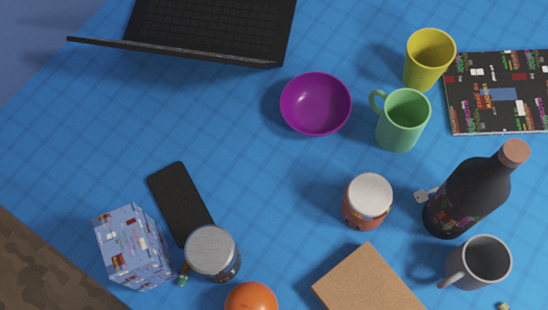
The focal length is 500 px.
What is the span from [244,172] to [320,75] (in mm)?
224

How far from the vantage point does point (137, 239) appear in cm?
69.0

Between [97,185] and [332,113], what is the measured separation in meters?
0.45

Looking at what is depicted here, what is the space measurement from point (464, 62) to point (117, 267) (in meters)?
0.71

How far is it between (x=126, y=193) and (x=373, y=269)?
0.45 meters

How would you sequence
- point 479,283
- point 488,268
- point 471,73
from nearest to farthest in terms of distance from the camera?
point 479,283 → point 488,268 → point 471,73

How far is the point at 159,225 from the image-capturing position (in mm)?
861

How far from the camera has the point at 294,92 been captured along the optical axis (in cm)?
92.2

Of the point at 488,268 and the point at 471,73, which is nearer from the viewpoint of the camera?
the point at 488,268

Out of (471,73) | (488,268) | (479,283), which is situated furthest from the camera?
(471,73)

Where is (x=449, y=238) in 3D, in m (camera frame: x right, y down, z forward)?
(0.288, 0.137, 0.818)

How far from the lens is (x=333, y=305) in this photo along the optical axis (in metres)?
0.76

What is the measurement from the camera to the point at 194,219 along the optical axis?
85.3 centimetres

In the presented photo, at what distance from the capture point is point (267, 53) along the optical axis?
38.04 inches

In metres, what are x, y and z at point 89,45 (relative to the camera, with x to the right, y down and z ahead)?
(-0.373, -0.221, 1.007)

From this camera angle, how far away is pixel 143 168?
0.90 metres

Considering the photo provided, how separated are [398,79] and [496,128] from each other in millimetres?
195

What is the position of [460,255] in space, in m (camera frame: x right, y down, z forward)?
(0.274, 0.148, 0.732)

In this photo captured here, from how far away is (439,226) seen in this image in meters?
0.78

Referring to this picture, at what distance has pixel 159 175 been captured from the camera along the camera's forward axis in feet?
2.91

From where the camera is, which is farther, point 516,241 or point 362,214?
point 516,241

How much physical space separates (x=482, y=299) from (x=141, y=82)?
0.72 meters
